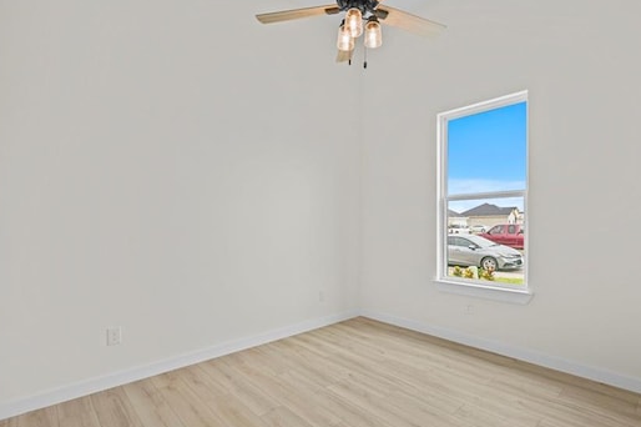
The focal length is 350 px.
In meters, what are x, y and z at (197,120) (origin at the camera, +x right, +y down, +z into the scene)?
(-1.04, -0.80, 3.13)

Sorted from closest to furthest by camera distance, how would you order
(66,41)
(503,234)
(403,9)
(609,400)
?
(609,400) < (66,41) < (503,234) < (403,9)

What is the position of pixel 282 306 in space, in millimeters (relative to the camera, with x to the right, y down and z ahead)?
(-381, 981, 3664)

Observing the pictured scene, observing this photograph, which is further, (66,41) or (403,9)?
(403,9)

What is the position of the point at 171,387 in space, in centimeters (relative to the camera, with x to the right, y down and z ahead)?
(-108, 129, 262)

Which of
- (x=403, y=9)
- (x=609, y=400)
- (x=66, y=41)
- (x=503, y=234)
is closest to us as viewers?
(x=609, y=400)

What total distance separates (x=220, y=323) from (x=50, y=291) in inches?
49.8

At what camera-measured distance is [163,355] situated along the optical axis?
292cm

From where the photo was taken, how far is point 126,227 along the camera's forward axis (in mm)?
2769

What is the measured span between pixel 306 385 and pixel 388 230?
6.73 ft

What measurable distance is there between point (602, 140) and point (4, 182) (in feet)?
13.4

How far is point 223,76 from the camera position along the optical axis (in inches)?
130

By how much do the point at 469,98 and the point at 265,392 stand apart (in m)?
3.12

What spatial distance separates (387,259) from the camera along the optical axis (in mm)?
4064

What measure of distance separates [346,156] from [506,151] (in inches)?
72.2

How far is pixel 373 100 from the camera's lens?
4.27 metres

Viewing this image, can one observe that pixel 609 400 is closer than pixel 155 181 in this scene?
Yes

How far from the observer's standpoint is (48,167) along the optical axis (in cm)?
249

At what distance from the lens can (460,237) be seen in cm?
347

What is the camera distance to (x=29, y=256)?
2417mm

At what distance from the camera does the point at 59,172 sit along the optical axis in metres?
2.53

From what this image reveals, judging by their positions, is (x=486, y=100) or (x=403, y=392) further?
(x=486, y=100)

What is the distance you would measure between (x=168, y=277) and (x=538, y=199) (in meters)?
3.16
